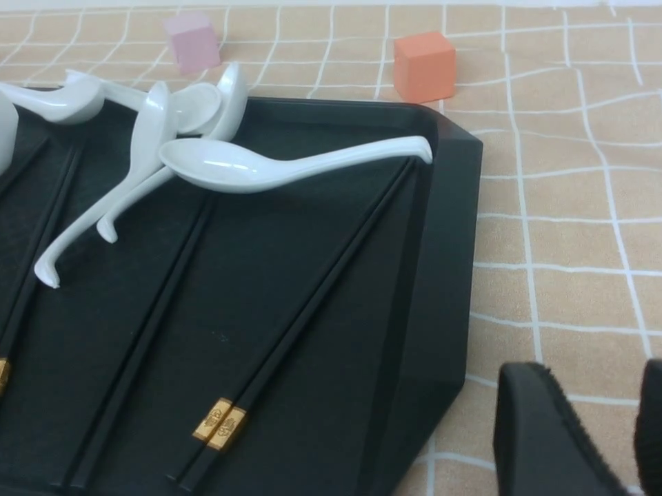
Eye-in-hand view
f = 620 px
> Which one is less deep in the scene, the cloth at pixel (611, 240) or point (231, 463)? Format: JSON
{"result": "point (231, 463)"}
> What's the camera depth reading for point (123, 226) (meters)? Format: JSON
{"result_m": 0.363}
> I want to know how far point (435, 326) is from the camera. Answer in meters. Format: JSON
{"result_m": 0.244}
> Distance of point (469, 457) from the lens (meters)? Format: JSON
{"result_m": 0.241}
